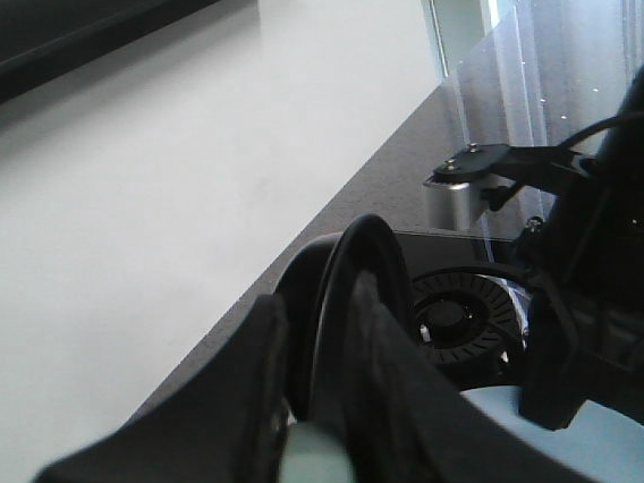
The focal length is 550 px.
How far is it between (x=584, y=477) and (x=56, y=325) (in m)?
0.480

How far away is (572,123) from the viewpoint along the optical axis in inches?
30.01

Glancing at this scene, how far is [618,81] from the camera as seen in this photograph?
2.689 feet

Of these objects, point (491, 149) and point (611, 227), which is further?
point (491, 149)

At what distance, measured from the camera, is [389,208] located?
2.405 feet

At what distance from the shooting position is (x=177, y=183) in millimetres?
558

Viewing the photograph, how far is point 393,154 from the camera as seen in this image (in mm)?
867

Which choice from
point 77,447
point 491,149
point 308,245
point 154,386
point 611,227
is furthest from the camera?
point 154,386

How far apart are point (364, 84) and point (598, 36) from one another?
479mm

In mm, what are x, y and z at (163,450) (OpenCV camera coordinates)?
(-18, 23, 64)

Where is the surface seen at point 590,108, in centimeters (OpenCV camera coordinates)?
(37.9, -18.8, 77.9)

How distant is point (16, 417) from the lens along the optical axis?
45.3cm

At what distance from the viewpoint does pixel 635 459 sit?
0.274m

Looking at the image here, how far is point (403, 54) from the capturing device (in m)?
0.905

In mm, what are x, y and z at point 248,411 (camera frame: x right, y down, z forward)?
(-10, 22, 75)

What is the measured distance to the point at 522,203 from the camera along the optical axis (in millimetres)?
646

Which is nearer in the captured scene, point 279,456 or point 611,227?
point 279,456

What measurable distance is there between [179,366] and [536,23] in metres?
1.015

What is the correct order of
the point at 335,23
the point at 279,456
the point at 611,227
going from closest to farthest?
the point at 279,456 < the point at 611,227 < the point at 335,23

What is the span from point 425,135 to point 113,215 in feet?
1.781

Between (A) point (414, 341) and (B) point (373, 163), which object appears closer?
(A) point (414, 341)

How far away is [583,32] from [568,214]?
36.84 inches

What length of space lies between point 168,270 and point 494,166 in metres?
0.389
